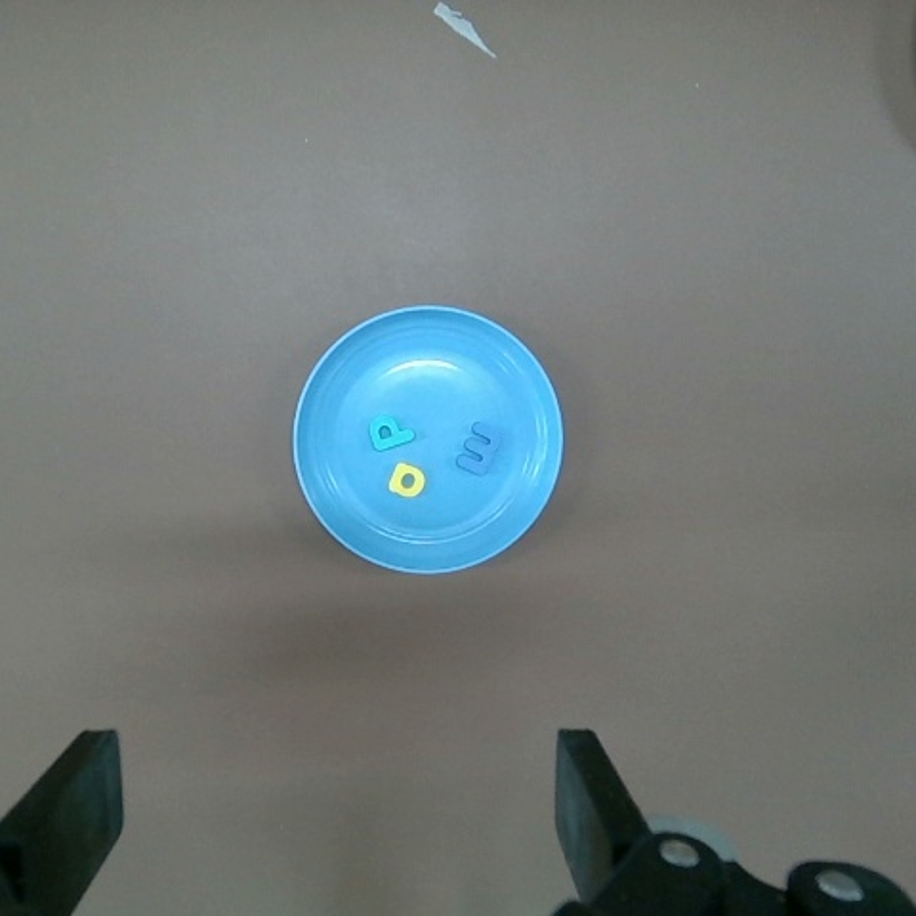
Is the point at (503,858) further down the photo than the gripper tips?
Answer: Yes
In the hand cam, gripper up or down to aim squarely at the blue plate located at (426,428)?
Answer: Up
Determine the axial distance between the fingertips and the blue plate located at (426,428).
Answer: Roughly 15.7 inches
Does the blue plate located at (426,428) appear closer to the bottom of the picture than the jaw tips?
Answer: No
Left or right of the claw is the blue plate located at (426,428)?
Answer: Right
